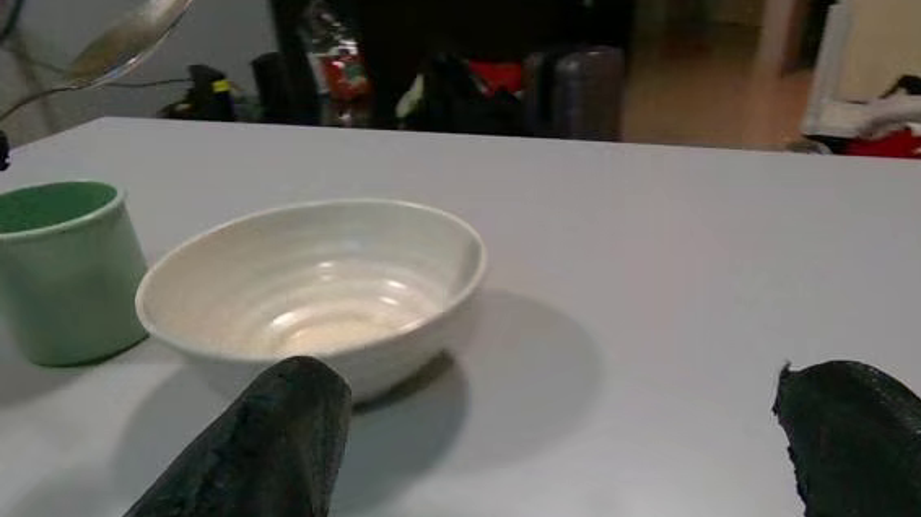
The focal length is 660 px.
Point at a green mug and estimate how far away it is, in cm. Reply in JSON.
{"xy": [70, 249], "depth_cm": 33.4}
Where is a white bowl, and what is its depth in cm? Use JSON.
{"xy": [360, 285], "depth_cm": 36.1}
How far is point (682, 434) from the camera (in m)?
0.297
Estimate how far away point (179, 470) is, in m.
0.067
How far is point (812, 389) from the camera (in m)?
0.092
